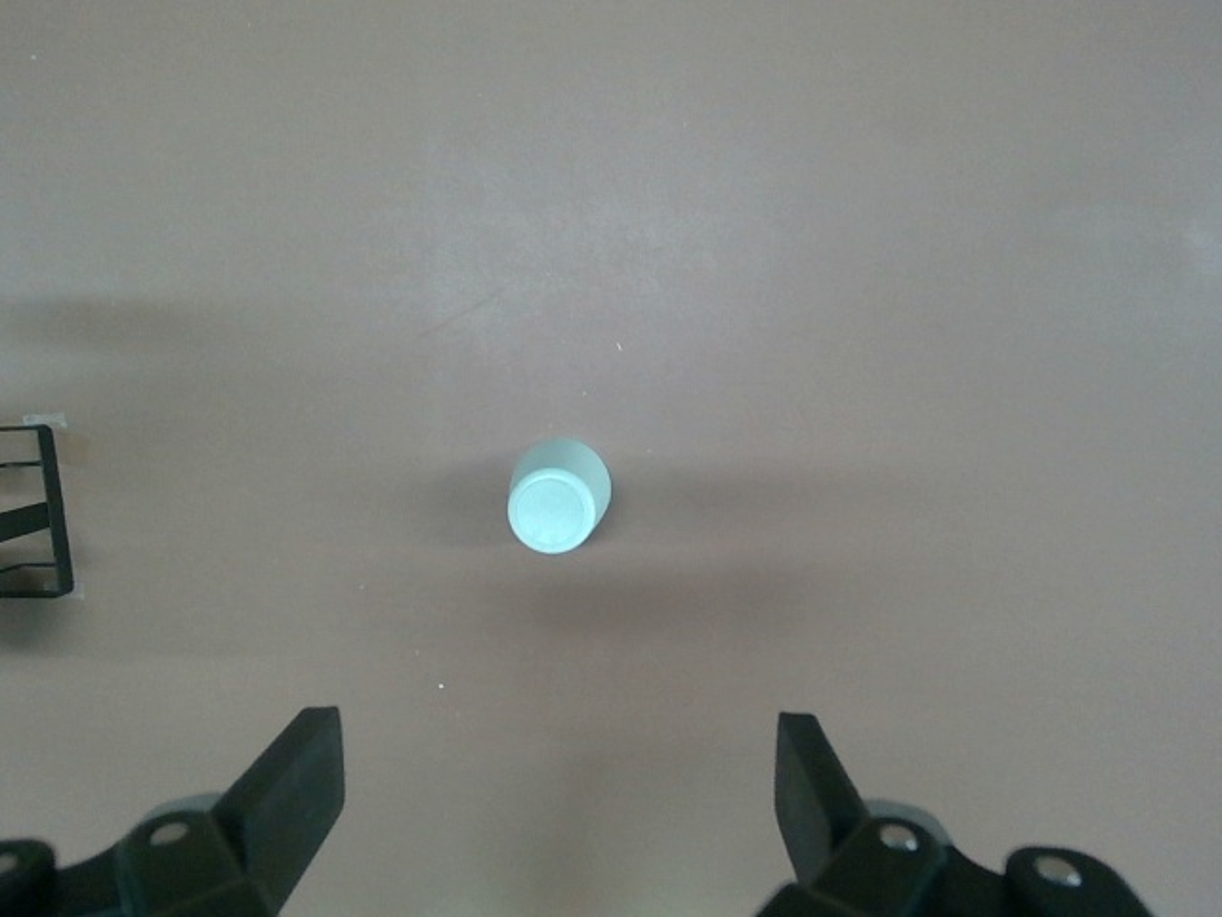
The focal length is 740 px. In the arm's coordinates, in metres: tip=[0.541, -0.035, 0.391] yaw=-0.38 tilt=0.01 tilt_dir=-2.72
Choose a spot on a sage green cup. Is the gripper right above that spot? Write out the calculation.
Sage green cup: at (558, 497)
Spot straight below the gripper: (598, 487)
Gap right in the image ~ -0.025 m
Gap up in the image ~ -0.001 m
Image right, in the arm's axes = (cos(yaw), sin(yaw)) = (cos(-0.38), sin(-0.38)) = (0.929, -0.371)
Image up, in the arm's axes = (-sin(yaw), cos(yaw)) = (0.371, 0.929)
Move = gap right * image right + gap up * image up = -0.025 * (0.929, -0.371) + (-0.001) * (0.371, 0.929) = (-0.024, 0.008) m
New position = tip + move = (0.541, -0.035) + (-0.024, 0.008) = (0.517, -0.027) m
Distance to move = sqrt((-0.024)**2 + 0.008**2) = 0.025 m
Lined up (within 0.02 m)? 0.025 >= 0.02, so no
